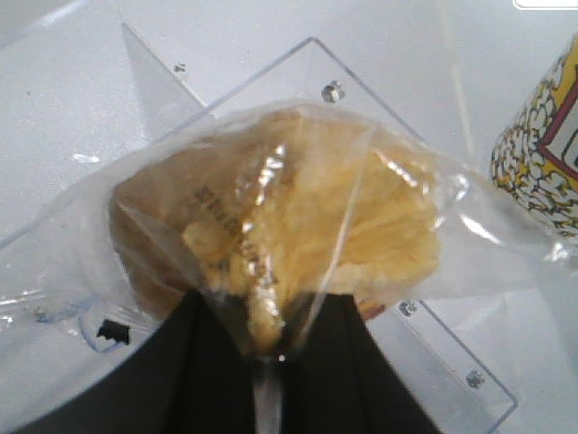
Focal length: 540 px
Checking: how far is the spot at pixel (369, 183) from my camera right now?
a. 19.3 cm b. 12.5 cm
b. 12.5 cm
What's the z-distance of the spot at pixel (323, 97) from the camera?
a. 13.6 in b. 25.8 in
a. 13.6 in
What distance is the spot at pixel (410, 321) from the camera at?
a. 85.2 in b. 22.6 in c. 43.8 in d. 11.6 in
d. 11.6 in
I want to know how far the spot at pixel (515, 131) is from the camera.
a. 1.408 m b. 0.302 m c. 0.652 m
b. 0.302 m
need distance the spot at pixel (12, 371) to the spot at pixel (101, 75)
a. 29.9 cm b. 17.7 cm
b. 17.7 cm
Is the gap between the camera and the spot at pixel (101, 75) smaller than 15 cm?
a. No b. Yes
a. No
